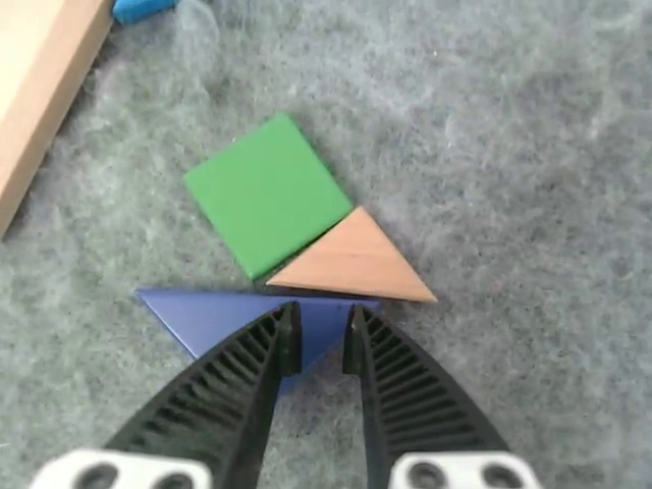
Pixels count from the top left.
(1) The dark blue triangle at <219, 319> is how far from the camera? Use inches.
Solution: About 5.0 inches.
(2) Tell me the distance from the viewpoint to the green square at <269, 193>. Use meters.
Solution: Estimated at 0.131 meters.
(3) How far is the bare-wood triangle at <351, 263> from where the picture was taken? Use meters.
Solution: 0.130 meters, roughly.
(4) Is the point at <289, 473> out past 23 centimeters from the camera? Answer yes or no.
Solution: No.
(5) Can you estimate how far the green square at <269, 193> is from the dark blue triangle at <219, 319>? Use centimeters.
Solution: Best guess: 3.8 centimeters.
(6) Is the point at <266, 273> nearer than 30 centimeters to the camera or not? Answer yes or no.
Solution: Yes.
